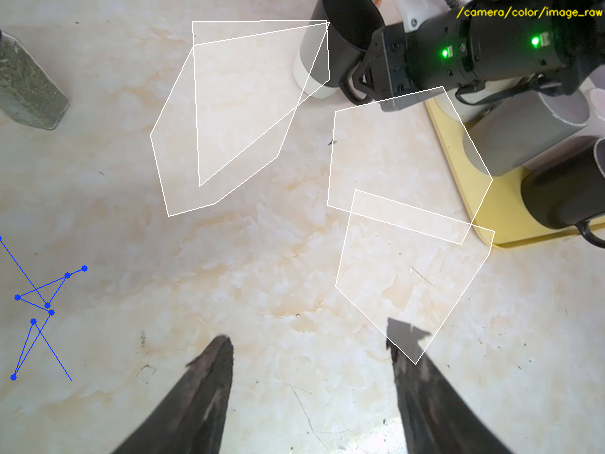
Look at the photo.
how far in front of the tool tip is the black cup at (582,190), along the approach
23.2 centimeters
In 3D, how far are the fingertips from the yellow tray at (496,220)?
38.1 centimeters
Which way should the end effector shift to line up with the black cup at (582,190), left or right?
right
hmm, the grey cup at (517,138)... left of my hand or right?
right
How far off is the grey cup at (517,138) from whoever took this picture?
34.2 centimeters
